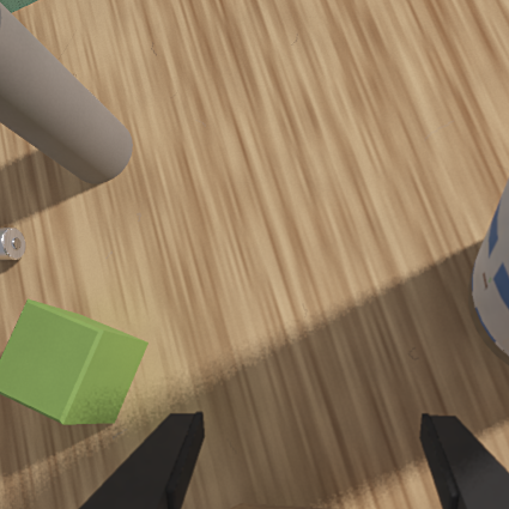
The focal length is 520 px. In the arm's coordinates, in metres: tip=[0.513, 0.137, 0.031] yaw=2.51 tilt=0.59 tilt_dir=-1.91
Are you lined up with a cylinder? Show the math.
Cylinder: at (37, 94)
Where the gripper would land: (334, 422)
Error right in the image ~ -0.095 m
Error up in the image ~ 0.110 m
Image right, in the arm's axes = (cos(yaw), sin(yaw)) = (cos(2.51), sin(2.51)) = (-0.807, 0.590)
Image up, in the arm's axes = (-sin(yaw), cos(yaw)) = (-0.590, -0.807)
Move = error right * image right + error up * image up = -0.095 * (-0.807, 0.590) + 0.110 * (-0.590, -0.807) = (0.012, -0.145) m
Goal = tip + move = (0.513, 0.137) + (0.012, -0.145) = (0.525, -0.008) m
Length of the move = sqrt(0.012**2 + (-0.145)**2) = 0.145 m
Lined up (within 0.02 m)? 0.145 >= 0.02, so no
